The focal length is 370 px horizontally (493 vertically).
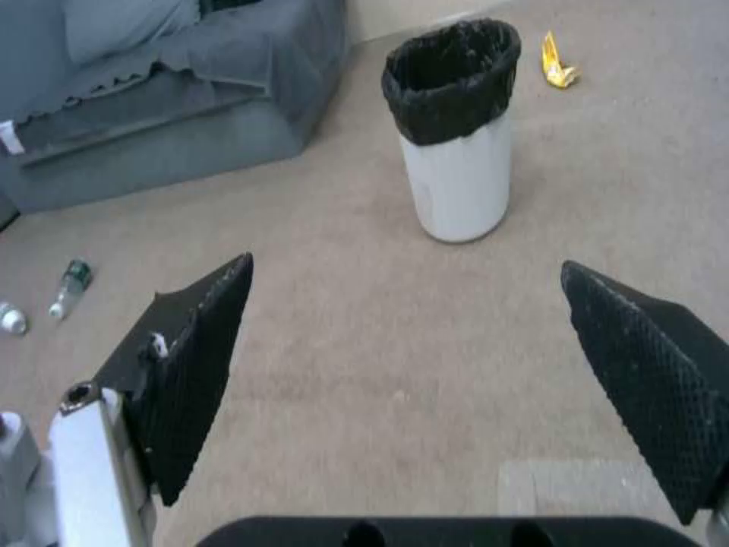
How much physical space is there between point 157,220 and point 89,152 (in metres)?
0.417

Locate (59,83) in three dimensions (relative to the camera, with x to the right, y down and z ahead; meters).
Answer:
(-1.214, -0.587, 1.471)

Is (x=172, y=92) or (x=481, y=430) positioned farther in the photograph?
(x=172, y=92)

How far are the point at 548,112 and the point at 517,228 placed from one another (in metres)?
0.360

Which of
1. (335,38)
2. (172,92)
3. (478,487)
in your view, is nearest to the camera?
(478,487)

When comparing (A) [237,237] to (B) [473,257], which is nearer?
(B) [473,257]

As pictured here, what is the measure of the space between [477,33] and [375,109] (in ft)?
1.810

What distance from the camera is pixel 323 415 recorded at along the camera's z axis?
0.581m

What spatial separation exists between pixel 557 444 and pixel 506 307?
0.189m

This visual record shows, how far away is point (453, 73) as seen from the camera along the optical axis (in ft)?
2.458

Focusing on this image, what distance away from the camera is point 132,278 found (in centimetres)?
100.6

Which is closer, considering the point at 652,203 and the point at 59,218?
the point at 652,203

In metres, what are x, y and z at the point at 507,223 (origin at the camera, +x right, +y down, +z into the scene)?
(0.279, -0.082, 0.728)

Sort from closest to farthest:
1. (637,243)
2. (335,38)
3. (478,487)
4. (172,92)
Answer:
(478,487), (637,243), (172,92), (335,38)

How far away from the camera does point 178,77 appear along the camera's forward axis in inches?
42.85

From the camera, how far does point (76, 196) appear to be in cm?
147.4

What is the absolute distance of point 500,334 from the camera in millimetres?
582

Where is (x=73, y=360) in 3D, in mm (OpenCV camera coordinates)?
(-678, 141, 862)

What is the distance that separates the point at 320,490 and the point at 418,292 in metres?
0.308

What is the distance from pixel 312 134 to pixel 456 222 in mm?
706

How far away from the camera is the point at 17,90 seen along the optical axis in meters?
1.463

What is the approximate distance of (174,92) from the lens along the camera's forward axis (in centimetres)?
111.7

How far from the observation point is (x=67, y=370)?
0.844 m
